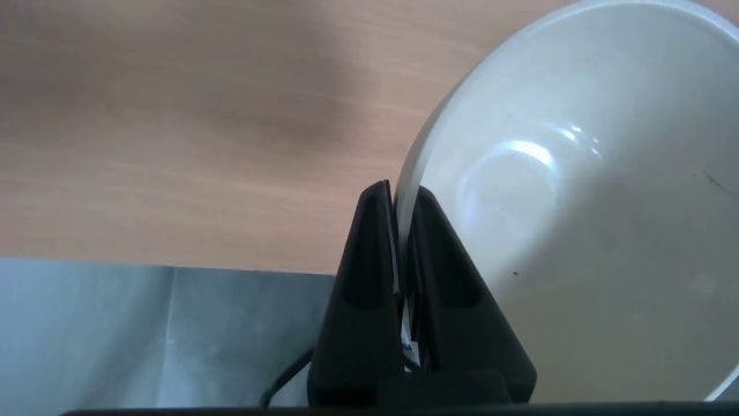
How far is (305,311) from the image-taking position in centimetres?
100.4

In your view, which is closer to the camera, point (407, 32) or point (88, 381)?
point (407, 32)

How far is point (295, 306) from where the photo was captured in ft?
3.264

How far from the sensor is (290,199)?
31.0 cm

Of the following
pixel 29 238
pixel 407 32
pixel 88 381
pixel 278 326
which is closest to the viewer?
pixel 29 238

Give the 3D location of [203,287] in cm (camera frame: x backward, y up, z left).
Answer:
(-94.2, -18.7, 41.3)

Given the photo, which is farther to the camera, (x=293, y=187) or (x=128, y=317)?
(x=128, y=317)

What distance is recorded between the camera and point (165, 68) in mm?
293

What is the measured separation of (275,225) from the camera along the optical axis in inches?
12.00

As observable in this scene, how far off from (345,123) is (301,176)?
0.200 ft

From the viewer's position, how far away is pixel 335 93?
0.329 m

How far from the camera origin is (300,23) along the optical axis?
0.325 metres

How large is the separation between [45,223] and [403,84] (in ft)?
0.982

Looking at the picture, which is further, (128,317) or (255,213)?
(128,317)

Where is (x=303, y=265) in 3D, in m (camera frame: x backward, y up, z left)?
(-0.306, -0.043, 0.053)

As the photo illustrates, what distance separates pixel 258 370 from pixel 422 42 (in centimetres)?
89.7

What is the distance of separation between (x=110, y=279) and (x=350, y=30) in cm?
54.5

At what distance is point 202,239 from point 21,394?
33.6cm

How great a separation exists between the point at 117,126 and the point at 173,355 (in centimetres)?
83.2

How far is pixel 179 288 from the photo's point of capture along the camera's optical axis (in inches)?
36.46

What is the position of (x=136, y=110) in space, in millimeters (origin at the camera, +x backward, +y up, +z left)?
(-285, 78, 176)

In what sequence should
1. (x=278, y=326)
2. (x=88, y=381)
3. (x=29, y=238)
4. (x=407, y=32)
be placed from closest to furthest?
(x=29, y=238)
(x=407, y=32)
(x=88, y=381)
(x=278, y=326)

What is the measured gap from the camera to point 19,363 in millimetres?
400
